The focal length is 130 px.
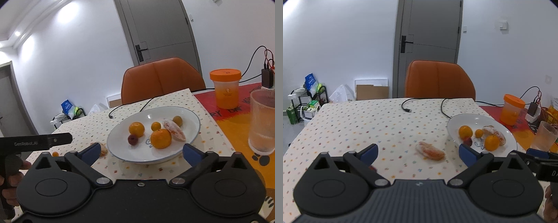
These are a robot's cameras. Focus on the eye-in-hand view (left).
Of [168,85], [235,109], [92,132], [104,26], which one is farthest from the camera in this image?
[104,26]

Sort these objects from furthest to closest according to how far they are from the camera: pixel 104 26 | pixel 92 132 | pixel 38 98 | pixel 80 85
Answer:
1. pixel 38 98
2. pixel 80 85
3. pixel 104 26
4. pixel 92 132

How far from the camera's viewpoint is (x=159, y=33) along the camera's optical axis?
1424 mm

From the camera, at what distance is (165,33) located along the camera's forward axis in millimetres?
1421

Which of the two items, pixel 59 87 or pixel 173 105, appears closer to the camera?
pixel 173 105

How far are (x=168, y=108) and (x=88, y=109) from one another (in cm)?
185.7

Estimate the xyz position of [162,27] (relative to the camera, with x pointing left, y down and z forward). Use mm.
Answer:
(-270, -1127, 1384)

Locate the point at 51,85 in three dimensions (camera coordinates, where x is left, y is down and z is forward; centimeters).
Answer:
(158.5, -50.2, 182.1)

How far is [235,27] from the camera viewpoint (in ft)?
1.809

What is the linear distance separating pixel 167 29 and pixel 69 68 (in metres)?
1.531

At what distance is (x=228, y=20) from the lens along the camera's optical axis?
0.573 meters

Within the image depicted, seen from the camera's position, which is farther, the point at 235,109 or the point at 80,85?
the point at 80,85

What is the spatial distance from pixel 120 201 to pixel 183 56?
1773mm

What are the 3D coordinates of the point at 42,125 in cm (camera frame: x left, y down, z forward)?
(219.2, 26.8, 221.5)

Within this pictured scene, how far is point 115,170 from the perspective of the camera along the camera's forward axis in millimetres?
236

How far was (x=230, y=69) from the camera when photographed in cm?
30.8

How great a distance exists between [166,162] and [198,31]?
1566mm

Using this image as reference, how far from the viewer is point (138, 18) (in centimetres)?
135.3

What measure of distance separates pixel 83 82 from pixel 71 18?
43.83 inches

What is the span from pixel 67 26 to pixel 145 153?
7.135 feet

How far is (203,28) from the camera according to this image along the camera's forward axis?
1.036 metres

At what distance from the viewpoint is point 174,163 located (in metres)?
0.213

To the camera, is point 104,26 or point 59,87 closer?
point 104,26
